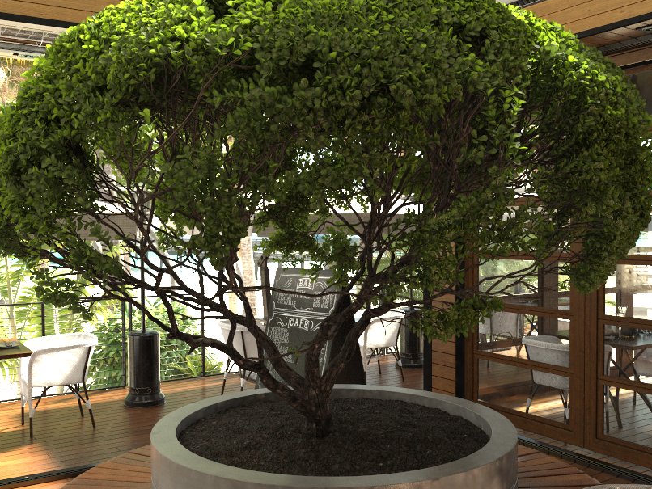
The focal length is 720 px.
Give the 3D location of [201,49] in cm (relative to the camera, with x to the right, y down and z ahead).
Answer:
(-34, -53, 194)

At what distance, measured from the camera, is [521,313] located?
5990 millimetres

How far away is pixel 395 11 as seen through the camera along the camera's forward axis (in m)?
2.02

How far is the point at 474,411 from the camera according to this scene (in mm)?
3430

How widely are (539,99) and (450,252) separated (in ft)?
2.01

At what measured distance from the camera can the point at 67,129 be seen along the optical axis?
2.05 meters

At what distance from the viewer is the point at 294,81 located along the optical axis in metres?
1.90

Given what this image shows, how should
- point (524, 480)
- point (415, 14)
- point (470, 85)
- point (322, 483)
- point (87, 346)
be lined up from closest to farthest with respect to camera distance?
point (470, 85) → point (415, 14) → point (322, 483) → point (524, 480) → point (87, 346)

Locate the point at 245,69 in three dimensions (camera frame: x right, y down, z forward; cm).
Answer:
(-22, -48, 198)

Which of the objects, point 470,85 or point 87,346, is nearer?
point 470,85

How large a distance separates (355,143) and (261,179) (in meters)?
0.26

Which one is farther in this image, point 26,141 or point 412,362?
point 412,362

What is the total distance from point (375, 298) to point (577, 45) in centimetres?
125

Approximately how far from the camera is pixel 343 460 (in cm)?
278

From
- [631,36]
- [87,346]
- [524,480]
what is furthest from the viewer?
[87,346]

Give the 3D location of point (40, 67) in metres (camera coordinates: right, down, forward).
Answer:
(-0.92, -0.57, 2.31)

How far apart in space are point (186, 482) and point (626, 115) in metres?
1.98

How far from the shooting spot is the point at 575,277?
262cm

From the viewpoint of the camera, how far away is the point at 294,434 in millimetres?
3083

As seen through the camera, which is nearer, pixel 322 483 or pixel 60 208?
pixel 60 208

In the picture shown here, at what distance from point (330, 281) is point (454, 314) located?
77.5 inches

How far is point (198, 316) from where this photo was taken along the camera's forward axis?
31043 millimetres

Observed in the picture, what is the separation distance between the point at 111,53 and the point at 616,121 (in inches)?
62.9
